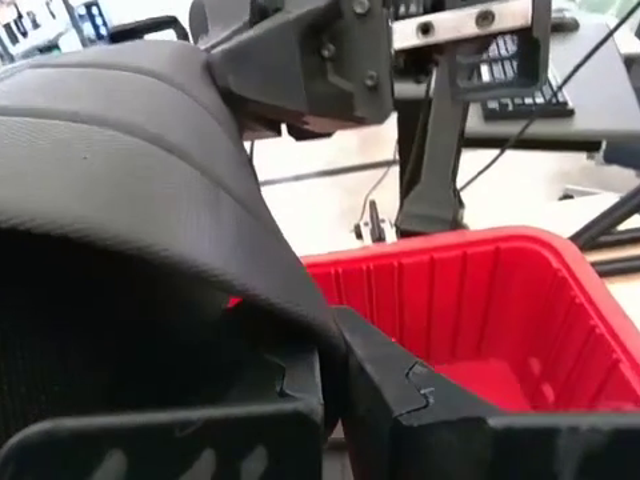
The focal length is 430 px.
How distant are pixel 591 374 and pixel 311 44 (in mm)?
277

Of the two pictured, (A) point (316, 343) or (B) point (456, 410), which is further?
(A) point (316, 343)

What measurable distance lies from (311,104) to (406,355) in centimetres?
9.2

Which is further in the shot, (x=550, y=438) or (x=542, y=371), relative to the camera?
(x=542, y=371)

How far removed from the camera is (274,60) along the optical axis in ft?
0.43

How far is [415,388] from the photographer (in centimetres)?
6.5

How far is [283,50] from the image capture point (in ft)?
0.43

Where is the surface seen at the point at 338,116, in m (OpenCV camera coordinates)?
(0.006, -0.041, 0.143)

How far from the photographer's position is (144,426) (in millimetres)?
34

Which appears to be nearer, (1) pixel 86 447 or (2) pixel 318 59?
(1) pixel 86 447

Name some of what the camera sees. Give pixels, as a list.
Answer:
- ribbed strap (87, 147)

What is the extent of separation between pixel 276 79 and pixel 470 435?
0.378 ft

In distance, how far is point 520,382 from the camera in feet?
1.29

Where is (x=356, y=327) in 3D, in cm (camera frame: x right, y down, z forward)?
(0.7, 1.8, 9.1)

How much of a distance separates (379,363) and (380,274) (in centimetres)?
29.9

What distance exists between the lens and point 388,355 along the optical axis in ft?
0.25

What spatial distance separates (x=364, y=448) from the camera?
76 mm

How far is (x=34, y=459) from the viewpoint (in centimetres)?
3.4
